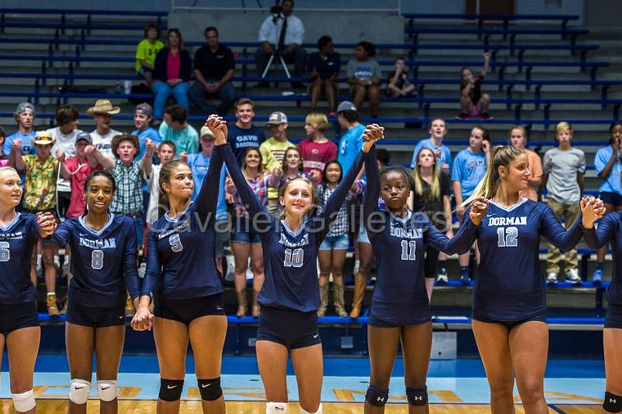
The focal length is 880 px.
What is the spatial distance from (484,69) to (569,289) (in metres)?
4.46

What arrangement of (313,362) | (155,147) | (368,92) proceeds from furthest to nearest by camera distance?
(368,92), (155,147), (313,362)

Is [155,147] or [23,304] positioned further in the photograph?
[155,147]

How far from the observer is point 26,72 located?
47.2ft

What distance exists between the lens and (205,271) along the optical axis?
5329mm

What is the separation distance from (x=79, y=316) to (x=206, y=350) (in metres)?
0.78

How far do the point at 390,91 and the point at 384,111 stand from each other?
1.05ft

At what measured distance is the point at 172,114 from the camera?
982 cm

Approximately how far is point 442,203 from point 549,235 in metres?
4.37

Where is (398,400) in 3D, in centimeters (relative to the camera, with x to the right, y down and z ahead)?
(75, 166, 758)

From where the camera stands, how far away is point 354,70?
13.0 meters

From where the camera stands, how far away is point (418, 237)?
17.5 ft

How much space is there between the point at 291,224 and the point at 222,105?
7614 millimetres

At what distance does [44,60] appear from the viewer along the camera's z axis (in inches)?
564

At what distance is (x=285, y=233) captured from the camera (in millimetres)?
5258

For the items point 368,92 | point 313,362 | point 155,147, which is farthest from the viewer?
point 368,92

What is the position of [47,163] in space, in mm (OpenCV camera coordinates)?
(-2712, -446, 9054)

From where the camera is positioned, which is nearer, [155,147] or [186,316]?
[186,316]

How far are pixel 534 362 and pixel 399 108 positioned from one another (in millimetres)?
8927

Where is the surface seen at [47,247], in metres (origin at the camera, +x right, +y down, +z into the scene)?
(-2.74, 0.42, 9.15)

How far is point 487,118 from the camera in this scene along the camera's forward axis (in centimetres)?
1286

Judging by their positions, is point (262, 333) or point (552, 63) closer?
point (262, 333)

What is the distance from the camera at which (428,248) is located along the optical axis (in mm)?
5465
